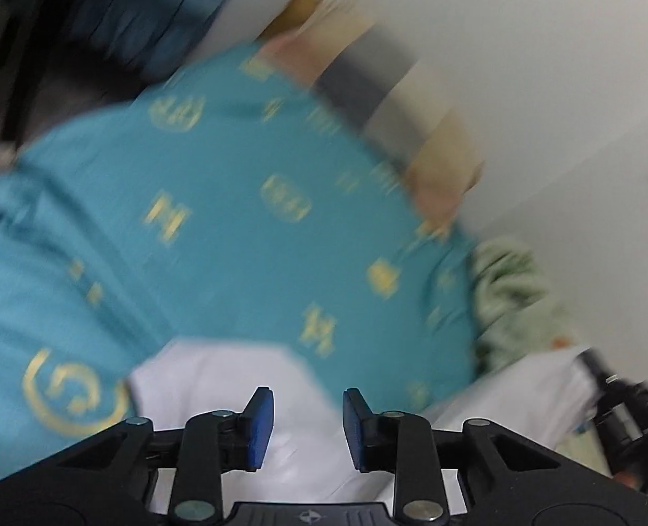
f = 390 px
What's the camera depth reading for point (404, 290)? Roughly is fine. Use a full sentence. From the viewpoint of this photo, point (404, 290) is 677 millimetres away.
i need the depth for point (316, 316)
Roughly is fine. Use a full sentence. Measured from the camera, point (316, 316) is 459 millimetres away.
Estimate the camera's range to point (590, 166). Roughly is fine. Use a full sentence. Judging by eye, point (590, 166) is 1235 millimetres from the camera.
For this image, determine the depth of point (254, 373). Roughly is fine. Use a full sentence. Point (254, 373) lies at roughly 323 millimetres from the camera.
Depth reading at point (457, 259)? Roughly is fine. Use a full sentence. The z-distance from the camera to point (457, 259) is 988 millimetres.
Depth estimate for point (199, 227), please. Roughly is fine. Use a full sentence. The z-distance from the camera to point (199, 227) is 399 millimetres.
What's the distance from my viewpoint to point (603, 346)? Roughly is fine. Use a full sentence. The depth of point (603, 346) is 861 millimetres.
